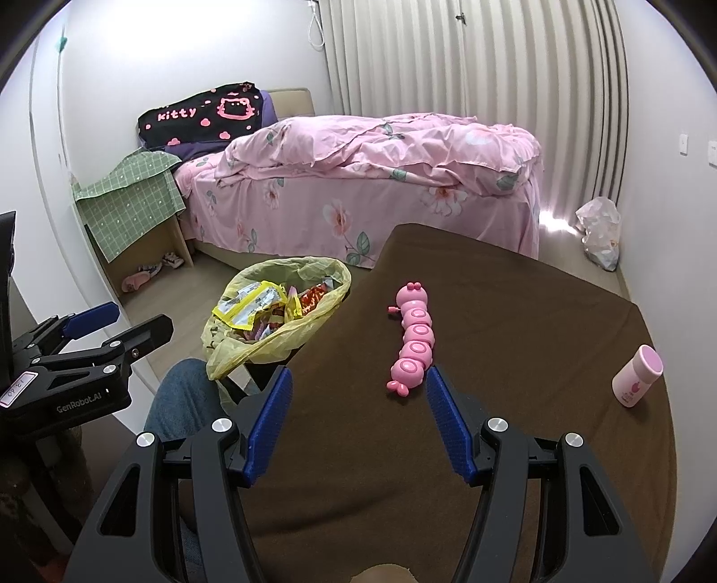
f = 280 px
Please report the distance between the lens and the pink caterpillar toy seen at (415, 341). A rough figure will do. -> About 11 inches.
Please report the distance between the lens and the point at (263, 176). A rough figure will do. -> About 34 inches.
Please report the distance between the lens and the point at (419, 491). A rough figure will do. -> About 7 inches.
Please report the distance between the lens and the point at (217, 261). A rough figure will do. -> About 62 inches.
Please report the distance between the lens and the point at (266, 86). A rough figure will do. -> About 70 inches.
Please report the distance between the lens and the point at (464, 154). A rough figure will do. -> About 19 inches.
